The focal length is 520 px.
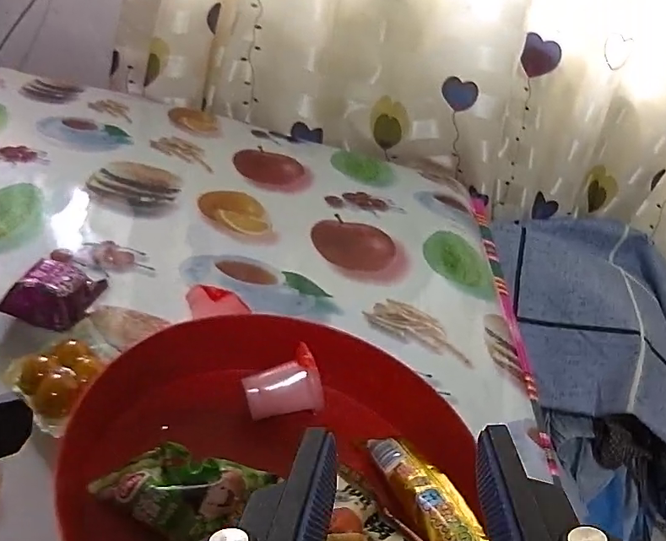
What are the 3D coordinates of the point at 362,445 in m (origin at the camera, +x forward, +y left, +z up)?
(0.305, -0.017, -0.106)

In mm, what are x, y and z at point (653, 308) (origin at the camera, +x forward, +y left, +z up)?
(643, -458, -49)

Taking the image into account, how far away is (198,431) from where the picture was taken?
28.6cm

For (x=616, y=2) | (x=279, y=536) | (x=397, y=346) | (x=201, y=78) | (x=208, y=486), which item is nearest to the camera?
(x=279, y=536)

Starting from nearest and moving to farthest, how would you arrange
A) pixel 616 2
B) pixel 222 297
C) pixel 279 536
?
pixel 279 536, pixel 222 297, pixel 616 2

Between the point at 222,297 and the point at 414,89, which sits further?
the point at 414,89

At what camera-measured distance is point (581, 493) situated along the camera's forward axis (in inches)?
21.51

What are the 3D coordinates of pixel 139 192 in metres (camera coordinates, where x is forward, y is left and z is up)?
(0.470, 0.186, 0.076)

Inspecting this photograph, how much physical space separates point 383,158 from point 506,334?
351 millimetres

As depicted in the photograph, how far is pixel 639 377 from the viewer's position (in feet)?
1.689

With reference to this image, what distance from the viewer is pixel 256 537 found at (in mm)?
78

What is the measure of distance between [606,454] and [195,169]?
0.574 m

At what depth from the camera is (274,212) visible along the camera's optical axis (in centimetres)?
50.7

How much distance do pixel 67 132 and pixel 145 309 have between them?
0.307 meters

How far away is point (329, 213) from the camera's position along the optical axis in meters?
0.528

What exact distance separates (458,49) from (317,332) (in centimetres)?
45.6

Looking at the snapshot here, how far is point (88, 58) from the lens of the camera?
2.320 ft

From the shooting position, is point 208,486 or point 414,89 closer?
point 208,486

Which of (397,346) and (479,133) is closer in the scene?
(397,346)

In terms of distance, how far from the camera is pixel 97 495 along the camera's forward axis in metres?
0.220

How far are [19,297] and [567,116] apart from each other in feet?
2.216

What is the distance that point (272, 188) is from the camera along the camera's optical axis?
1.775ft

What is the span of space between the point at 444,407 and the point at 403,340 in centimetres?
11.9
